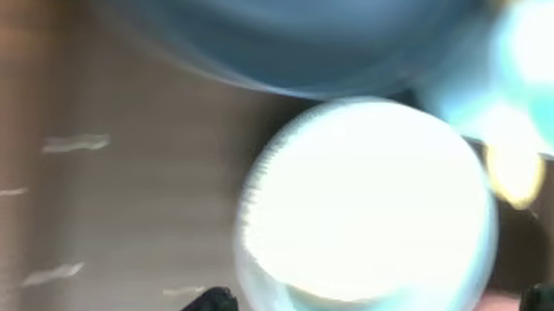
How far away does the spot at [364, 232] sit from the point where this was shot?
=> 11.1 inches
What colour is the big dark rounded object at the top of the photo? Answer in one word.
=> Blue
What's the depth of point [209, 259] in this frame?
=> 10.6 inches
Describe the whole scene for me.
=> A pale, round object glows very brightly on a dark brownish surface, with a dark blue rounded object above it. Something pale blue and a small yellowish shape are at the right, and dark tips, probably the gripper's, show at the bottom edge. Everything is too blurred to make out fine detail.
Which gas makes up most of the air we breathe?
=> Nitrogen
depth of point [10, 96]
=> 9.5 inches
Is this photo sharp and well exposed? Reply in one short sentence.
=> No, it is very blurry and the bright areas are overexposed.
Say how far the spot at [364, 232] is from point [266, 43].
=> 4.4 inches
